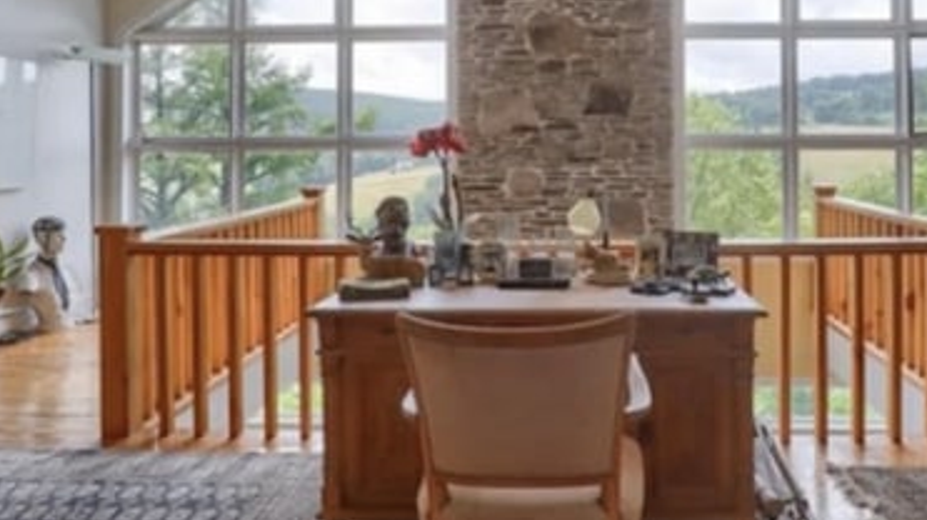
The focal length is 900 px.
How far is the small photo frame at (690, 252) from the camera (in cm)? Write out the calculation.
Edges: (663, 252), (719, 252)
True size ≈ 19.9 cm
Size in the image = 719 - 663 = 56 px
Depth = focal length · true size / size in the image = 900 · 19.9 / 56 = 319.8 cm
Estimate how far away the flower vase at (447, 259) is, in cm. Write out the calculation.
Edges: (446, 227), (444, 284)
True size ≈ 20.2 cm
Size in the image = √((446 - 444)² + (284 - 227)²) = 57 px
Depth = focal length · true size / size in the image = 900 · 20.2 / 57 = 318.9 cm
